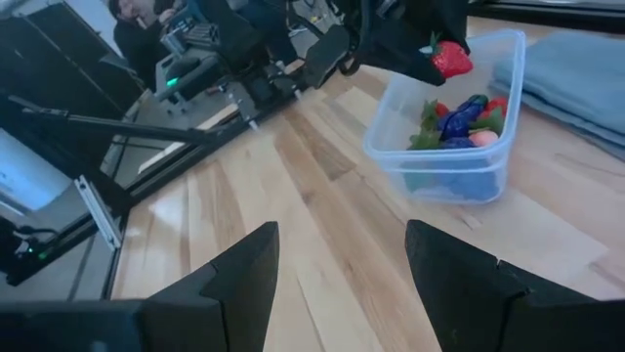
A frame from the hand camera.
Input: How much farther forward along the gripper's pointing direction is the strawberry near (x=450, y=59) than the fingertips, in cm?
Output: 19
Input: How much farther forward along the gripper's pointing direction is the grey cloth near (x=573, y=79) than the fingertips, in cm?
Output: 24
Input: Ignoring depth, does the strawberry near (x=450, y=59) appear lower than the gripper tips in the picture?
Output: no
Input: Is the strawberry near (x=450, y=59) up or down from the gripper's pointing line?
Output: up
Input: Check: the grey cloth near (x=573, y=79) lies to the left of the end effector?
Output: no
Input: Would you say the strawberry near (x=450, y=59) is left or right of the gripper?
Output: right
